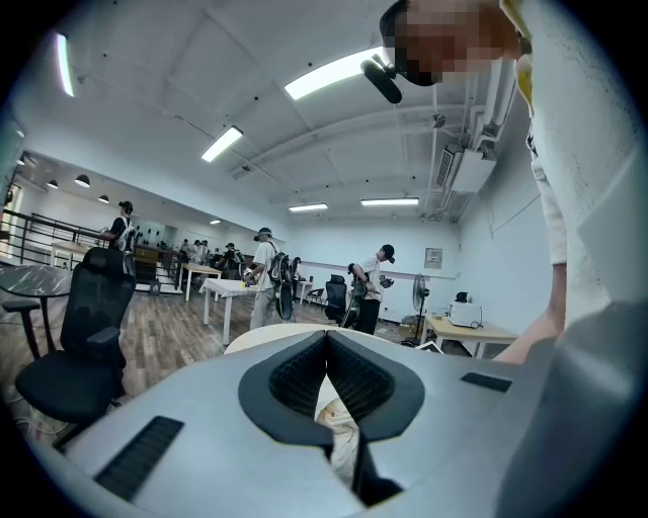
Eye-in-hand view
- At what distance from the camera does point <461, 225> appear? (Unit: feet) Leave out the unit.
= 12.2
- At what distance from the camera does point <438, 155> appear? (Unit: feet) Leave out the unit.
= 7.8
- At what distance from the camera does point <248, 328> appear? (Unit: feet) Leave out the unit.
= 8.9
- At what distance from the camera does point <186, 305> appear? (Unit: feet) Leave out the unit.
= 9.5
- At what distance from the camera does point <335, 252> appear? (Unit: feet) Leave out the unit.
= 20.0
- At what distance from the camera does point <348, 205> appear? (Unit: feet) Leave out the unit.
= 17.9
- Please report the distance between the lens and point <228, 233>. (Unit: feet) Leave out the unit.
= 20.0
